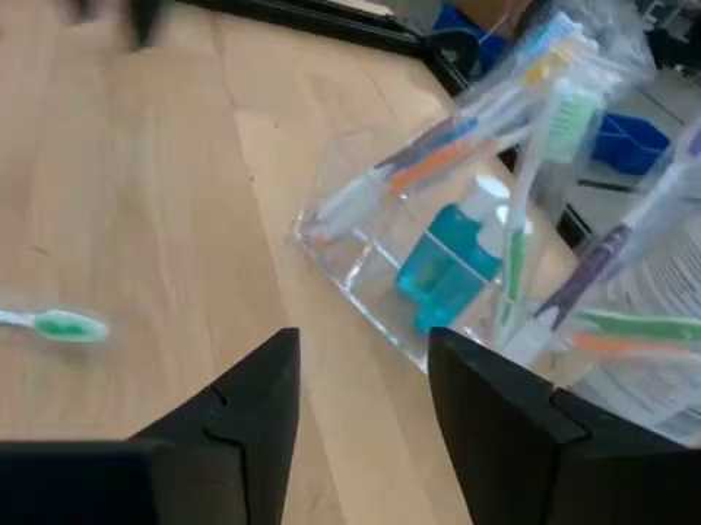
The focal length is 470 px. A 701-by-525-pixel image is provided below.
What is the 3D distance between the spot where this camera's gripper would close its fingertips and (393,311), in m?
0.204

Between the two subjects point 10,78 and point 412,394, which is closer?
point 412,394

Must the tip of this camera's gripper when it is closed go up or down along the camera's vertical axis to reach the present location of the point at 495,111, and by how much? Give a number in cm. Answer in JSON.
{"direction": "up", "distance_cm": 9.5}

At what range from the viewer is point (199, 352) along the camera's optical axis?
0.776 feet

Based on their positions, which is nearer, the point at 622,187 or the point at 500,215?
the point at 500,215

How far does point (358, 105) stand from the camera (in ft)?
1.643

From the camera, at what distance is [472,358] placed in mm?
88

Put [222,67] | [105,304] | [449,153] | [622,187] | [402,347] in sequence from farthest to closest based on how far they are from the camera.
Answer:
1. [622,187]
2. [222,67]
3. [402,347]
4. [449,153]
5. [105,304]

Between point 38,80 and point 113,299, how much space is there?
0.209 m

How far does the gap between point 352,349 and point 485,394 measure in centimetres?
20.3

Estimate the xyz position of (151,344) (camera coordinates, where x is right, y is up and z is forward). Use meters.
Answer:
(-0.099, -0.041, 0.228)

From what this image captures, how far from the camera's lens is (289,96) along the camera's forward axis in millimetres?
457

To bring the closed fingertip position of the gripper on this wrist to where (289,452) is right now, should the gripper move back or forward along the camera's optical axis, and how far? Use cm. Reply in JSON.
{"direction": "back", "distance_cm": 1.9}

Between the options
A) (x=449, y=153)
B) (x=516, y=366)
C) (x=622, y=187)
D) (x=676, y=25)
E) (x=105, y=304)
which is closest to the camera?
(x=516, y=366)

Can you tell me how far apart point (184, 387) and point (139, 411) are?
2.3 cm

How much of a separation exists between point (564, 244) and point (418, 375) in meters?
0.253

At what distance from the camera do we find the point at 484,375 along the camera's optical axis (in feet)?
0.264

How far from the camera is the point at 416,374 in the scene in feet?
0.931

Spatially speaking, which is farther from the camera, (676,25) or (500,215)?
(676,25)

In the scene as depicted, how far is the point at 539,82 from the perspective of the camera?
0.218 metres

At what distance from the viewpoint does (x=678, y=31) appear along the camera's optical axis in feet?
14.436

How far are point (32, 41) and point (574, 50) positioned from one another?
0.392 m

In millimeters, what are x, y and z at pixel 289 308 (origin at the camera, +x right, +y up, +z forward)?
(-36, -27, 279)

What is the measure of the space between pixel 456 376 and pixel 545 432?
2.8 cm

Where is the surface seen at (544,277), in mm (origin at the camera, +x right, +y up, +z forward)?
(161, -13, 406)

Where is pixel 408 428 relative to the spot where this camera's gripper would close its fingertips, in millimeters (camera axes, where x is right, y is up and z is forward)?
(28, -70, 146)

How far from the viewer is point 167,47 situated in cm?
43.4
